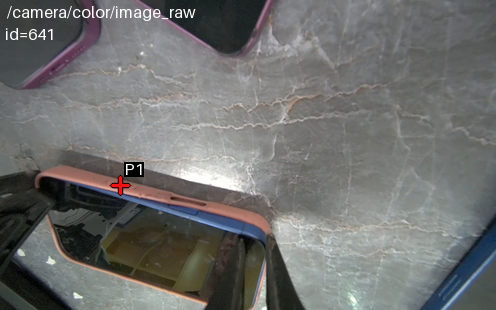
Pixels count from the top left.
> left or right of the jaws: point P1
left
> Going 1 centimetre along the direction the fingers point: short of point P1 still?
yes
